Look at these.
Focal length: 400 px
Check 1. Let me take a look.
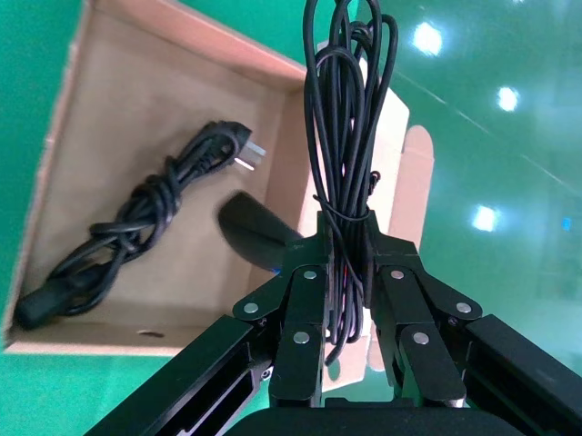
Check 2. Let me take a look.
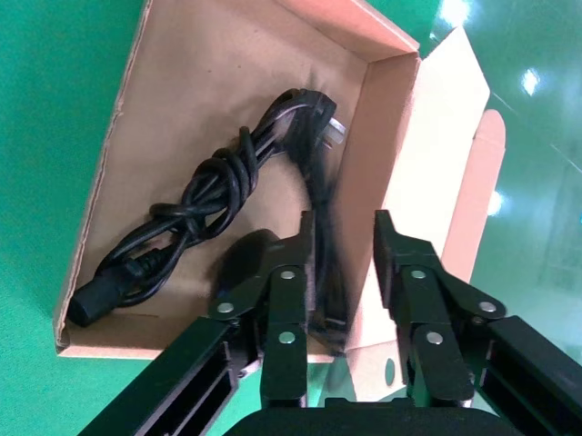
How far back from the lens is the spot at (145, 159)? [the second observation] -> Close to 23.6 centimetres.
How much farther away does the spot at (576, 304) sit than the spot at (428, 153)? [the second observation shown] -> Close to 29.7 centimetres.
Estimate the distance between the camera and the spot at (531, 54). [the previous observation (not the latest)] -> It's roughly 64.9 centimetres from the lens.
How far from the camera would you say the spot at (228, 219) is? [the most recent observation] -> Its depth is about 24.4 centimetres.
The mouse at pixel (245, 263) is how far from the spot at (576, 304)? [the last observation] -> About 64.1 centimetres.
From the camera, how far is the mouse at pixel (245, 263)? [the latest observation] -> 25.8 centimetres from the camera.
